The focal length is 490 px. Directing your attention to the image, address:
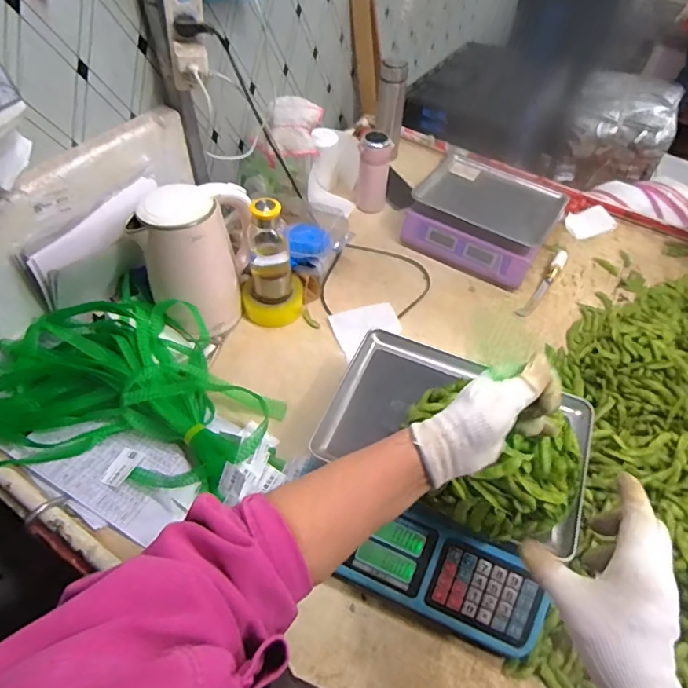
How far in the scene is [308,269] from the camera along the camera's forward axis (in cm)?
94.6

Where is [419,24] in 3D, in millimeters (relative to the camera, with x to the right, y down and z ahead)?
(240, -1023, 1583)

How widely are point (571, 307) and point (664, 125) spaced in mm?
1453

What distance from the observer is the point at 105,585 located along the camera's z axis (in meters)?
0.289

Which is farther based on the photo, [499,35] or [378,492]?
[499,35]

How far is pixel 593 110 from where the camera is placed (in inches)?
73.60

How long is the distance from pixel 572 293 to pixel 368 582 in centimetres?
71.3

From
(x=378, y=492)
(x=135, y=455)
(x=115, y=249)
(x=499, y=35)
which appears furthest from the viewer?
(x=499, y=35)

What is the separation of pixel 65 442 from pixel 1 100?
0.459 m

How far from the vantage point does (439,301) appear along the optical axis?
98.3 cm

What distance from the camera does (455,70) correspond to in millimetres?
1912

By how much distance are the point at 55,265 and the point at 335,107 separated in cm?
91.7

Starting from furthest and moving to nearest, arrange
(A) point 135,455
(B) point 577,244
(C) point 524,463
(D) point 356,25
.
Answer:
(D) point 356,25 → (B) point 577,244 → (A) point 135,455 → (C) point 524,463

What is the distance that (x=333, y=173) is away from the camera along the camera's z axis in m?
1.190

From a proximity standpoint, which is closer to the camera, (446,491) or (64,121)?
(446,491)

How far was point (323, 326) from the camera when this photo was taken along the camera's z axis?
925 mm

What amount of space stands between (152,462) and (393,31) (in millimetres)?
1385

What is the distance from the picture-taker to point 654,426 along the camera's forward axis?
0.728 meters

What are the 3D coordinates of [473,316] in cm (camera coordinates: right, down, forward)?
(25.3, -5.4, 96.2)

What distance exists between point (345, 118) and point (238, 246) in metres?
0.691

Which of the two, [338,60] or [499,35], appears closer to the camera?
[338,60]

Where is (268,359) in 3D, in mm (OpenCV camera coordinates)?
(-134, 27, 875)

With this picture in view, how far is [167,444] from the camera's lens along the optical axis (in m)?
0.761
